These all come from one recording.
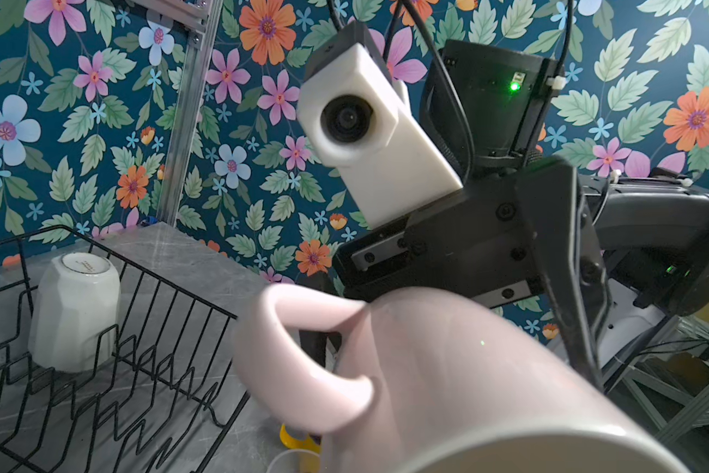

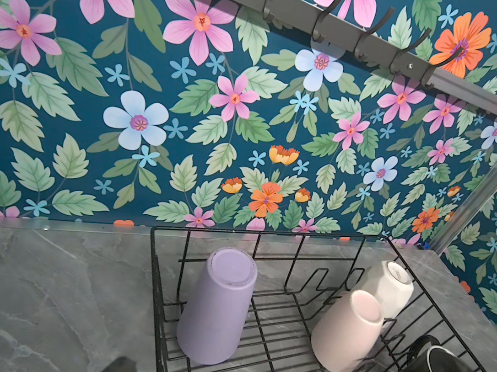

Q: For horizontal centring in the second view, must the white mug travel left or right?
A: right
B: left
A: B: left
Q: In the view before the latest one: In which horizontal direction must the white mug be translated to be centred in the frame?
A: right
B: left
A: A: right
